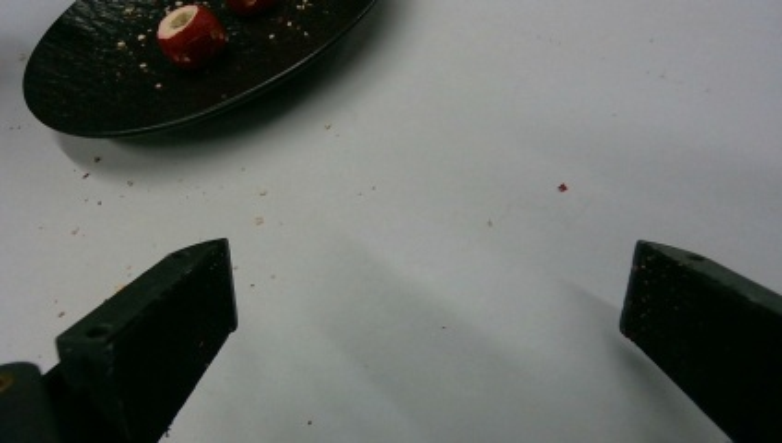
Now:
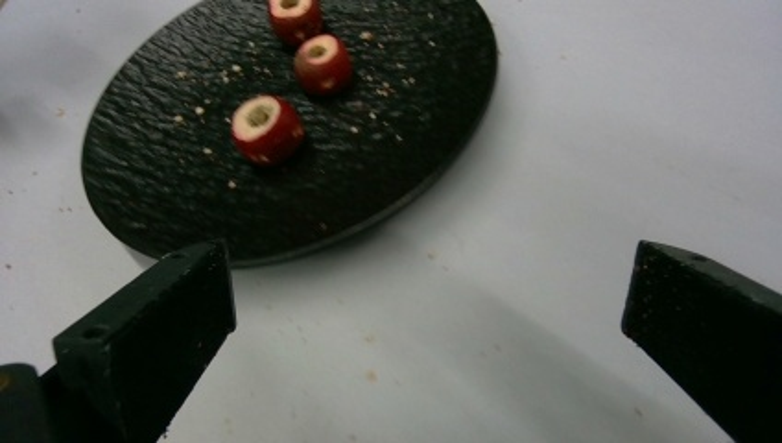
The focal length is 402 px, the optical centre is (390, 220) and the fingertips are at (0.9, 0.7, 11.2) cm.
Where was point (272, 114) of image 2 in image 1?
[191, 16]
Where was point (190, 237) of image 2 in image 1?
[111, 119]
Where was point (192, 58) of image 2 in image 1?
out of view
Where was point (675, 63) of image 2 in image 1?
out of view
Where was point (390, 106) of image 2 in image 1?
[305, 15]
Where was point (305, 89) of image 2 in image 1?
[235, 11]
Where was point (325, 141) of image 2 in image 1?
[245, 47]
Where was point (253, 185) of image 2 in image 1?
[177, 84]
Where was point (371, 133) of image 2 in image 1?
[285, 37]
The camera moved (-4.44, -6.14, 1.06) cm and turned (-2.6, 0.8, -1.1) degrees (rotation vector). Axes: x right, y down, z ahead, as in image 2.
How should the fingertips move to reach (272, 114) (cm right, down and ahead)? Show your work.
Same point in image 1: (191, 16)
Lens distortion: small
Corrected for the turn = (191, 16) rotated by (2.6, -0.8, 1.1) degrees = (183, -13)
Parallax in y = -13 − 114 = -127 px
Pixels from centre = -13 − 220 = -233 px
Depth = (focal length × move down − pixels from centre × move ahead) ÷ parallax = (402 × (-6.14) − (-233) × 1.06) ÷ (-127) = (-2468.28 − (-246.98)) ÷ (-127) = -2221.3 ÷ (-127) = 17.5 cm
Right of the camera = (x − centre x) × depth ÷ focal length = (272 − 390) × 17.5 ÷ 402 = -5.1 cm
Down from the camera = (y − centre y) × depth ÷ focal length = (114 − 220) × 17.5 ÷ 402 = -4.6 cm
Offset = (right, down, depth) − fingertips = (-5.1, -4.6, 17.5) − (0.9, 0.7, 11.2) = (-6.0, -5.3, 6.3) cm
Between the fingers? no
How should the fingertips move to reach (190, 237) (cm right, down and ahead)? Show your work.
Same point in image 1: (111, 119)
Lens distortion: small
Corrected for the turn = (111, 119) rotated by (2.6, -0.8, 1.1) degrees = (101, 93)
Parallax in y = 93 − 237 = -144 px
Pixels from centre = 93 − 220 = -127 px
Depth = (focal length × move down − pixels from centre × move ahead) ÷ parallax = (402 × (-6.14) − (-127) × 1.06) ÷ (-144) = (-2468.28 − (-134.62)) ÷ (-144) = -2333.66 ÷ (-144) = 16.2 cm
Right of the camera = (x − centre x) × depth ÷ focal length = (190 − 390) × 16.2 ÷ 402 = -8.1 cm
Down from the camera = (y − centre y) × depth ÷ focal length = (237 − 220) × 16.2 ÷ 402 = 0.7 cm
Offset = (right, down, depth) − fingertips = (-8.1, 0.7, 16.2) − (0.9, 0.7, 11.2) = (-9.0, 0.0, 5.0) cm
Between the fingers? no
